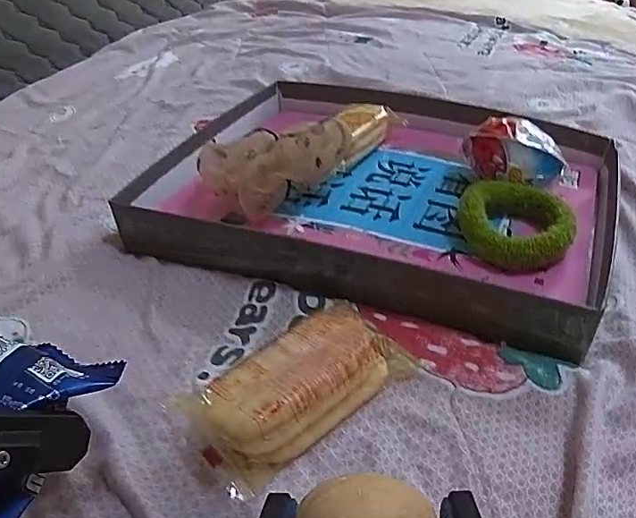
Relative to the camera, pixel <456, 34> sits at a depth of 73 cm.
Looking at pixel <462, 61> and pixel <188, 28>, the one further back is pixel <188, 28>.
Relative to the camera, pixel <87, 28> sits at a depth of 84 cm.
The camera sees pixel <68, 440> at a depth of 15 cm.
